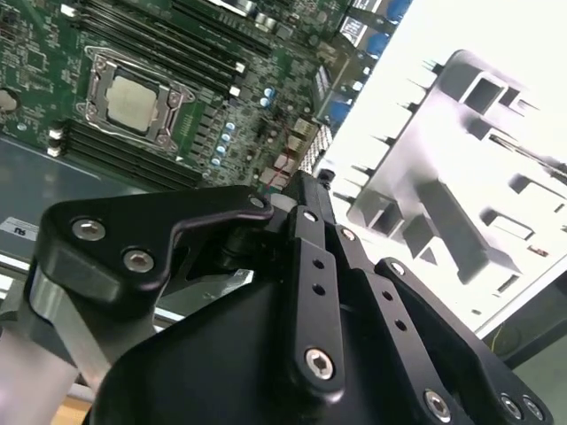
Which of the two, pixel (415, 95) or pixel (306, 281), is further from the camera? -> pixel (415, 95)
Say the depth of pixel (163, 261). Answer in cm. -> 7.5 centimeters
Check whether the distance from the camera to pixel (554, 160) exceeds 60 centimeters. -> nope
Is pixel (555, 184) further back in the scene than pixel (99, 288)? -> yep
